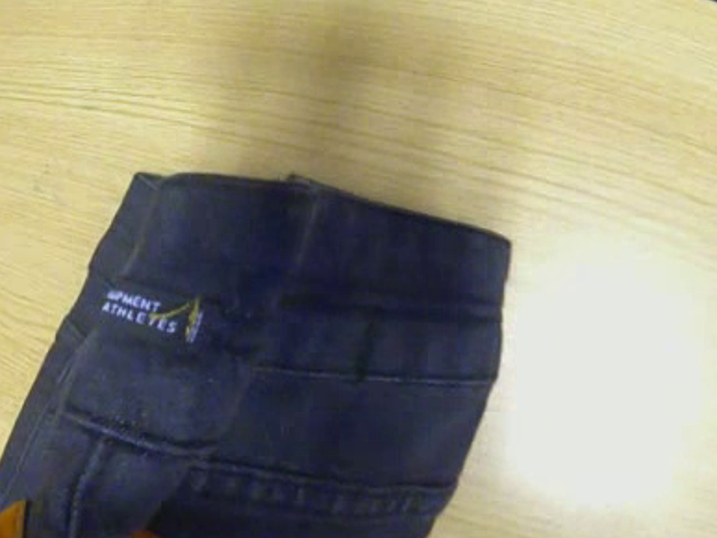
How much deeper does the tabletop seen at [267, 43] sit in the image than the surface at [393, 423], in inches? No need to be exact. Return JSON.
Answer: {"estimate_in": 2}
Estimate, in the real 3D scene, the distance from the jeans seen at [273, 377] to the tabletop seen at [267, 43]. I need it in inches. No need to be exact. Return JSON.
Answer: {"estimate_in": 6}
Which is at a greater distance from the camera, the surface at [497, 286] or the surface at [306, 442]? Return JSON.
Answer: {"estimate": "surface at [497, 286]"}
Give me the depth of the jeans seen at [273, 377]. I need it in inches. No need to be exact. Return JSON.
Answer: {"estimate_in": 8}
Looking at this photo, what's the depth of the surface at [245, 54], in inches? No need to be exact. Return JSON.
Answer: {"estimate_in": 10}
What's the range from the camera to the surface at [486, 288], in inches? No need to be exact. Return JSON.
Answer: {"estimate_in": 9}
